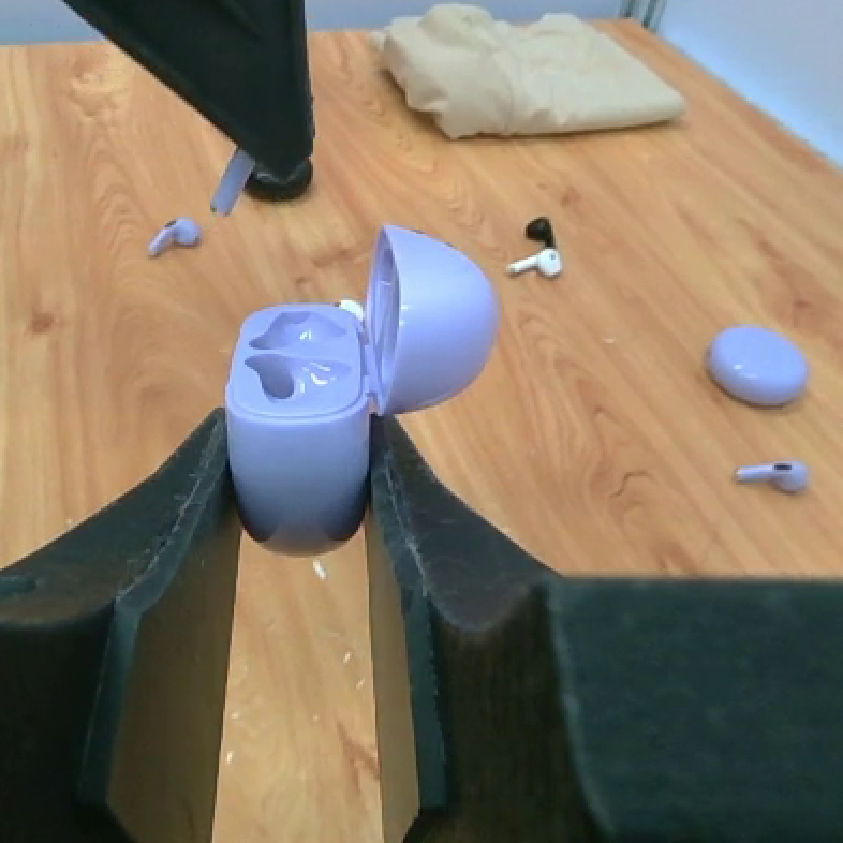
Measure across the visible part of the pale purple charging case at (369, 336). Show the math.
Real size ≈ 4.7 cm
Edge pixels: (238, 503), (444, 242)
Size in pixels = √((444 - 238)² + (503 - 242)²) = 333 px
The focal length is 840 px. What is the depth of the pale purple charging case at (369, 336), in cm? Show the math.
Depth = focal length · real size / size in pixels = 840 · 4.7 / 333 = 11.9 cm
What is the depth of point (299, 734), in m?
0.287
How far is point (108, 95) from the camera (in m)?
0.619
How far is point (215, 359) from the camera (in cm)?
42.2
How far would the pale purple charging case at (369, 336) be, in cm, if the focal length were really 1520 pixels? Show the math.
Depth = focal length · real size / size in pixels = 1520 · 4.7 / 333 = 21.5 cm
